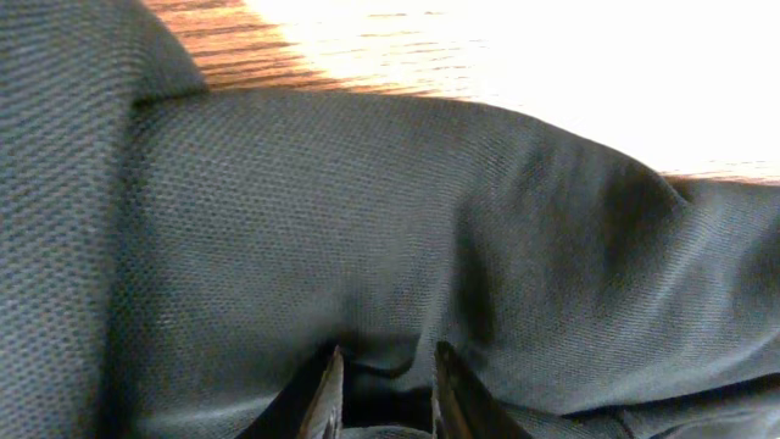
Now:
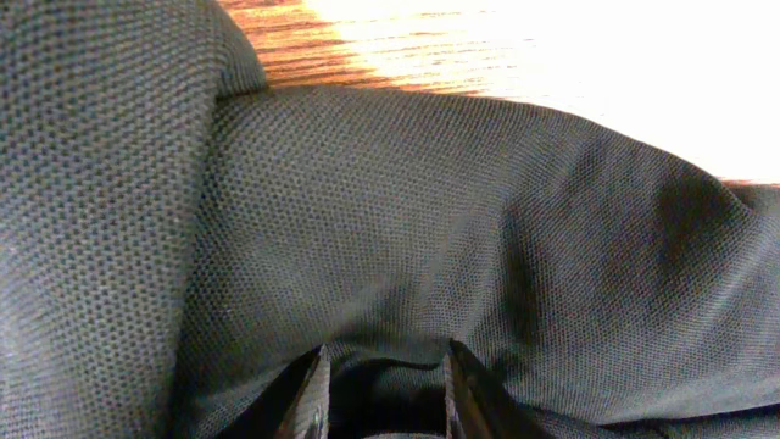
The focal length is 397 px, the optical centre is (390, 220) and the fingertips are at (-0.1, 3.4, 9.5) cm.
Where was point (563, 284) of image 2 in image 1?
[515, 280]
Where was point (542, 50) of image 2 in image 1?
[491, 50]
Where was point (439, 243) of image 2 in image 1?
[391, 243]
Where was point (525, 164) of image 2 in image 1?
[474, 161]
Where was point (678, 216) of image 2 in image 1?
[622, 211]
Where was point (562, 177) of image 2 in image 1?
[513, 174]
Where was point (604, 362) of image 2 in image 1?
[557, 354]
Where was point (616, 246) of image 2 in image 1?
[565, 242]
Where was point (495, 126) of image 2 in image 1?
[440, 123]
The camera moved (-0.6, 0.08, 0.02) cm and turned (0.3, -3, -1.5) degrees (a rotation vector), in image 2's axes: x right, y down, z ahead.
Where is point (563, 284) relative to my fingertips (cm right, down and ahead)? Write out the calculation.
Match in image 1: (515, 280)
Lens distortion: small
Without the rotation = (515, 280) rotated by (-0.3, 3, 1.5) degrees = (537, 287)
Disparity in x = 537 − 563 = -26 px
Pixels from centre = 537 − 390 = 147 px
Depth = (focal length × move right − pixels from centre × move ahead) ÷ disparity = (397 × (-0.6) − 147 × 0.02) ÷ (-26) = (-238.2 − 2.94) ÷ (-26) = -241.14 ÷ (-26) = 9.3 cm
Right of the camera = (x − centre x) × depth ÷ focal length = (563 − 390) × 9.3 ÷ 397 = 4.1 cm
Down from the camera = (y − centre y) × depth ÷ focal length = (284 − 220) × 9.3 ÷ 397 = 1.5 cm
Offset = (right, down, depth) − fingertips = (4.1, 1.5, 9.3) − (-0.1, 3.4, 9.5) = (4.2, -1.9, -0.2) cm
If I closed now, would that point be between the fingertips? no
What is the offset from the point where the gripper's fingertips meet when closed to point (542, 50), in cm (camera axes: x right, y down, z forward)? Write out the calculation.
Match in image 1: (491, 50)
Lens distortion: small
Without the rotation = (491, 50) rotated by (-0.3, 3, 1.5) degrees = (518, 53)
Disparity in x = 518 − 542 = -24 px
Pixels from centre = 518 − 390 = 128 px
Depth = (focal length × move right − pixels from centre × move ahead) ÷ disparity = (397 × (-0.6) − 128 × 0.02) ÷ (-24) = (-238.2 − 2.56) ÷ (-24) = -240.76 ÷ (-24) = 10.0 cm
Right of the camera = (x − centre x) × depth ÷ focal length = (542 − 390) × 10.0 ÷ 397 = 3.8 cm
Down from the camera = (y − centre y) × depth ÷ focal length = (50 − 220) × 10.0 ÷ 397 = -4.3 cm
Offset = (right, down, depth) − fingertips = (3.8, -4.3, 10.0) − (-0.1, 3.4, 9.5) = (3.9, -7.7, 0.5) cm
If I closed now, would that point be between the fingertips? no
